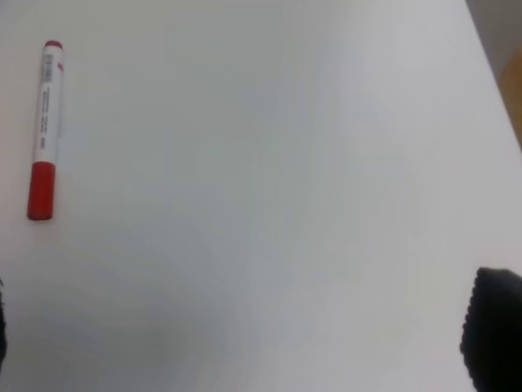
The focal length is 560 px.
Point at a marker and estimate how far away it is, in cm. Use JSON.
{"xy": [45, 131], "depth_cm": 39.1}
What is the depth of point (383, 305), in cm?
34.2
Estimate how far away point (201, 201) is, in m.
0.379
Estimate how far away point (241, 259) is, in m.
0.359
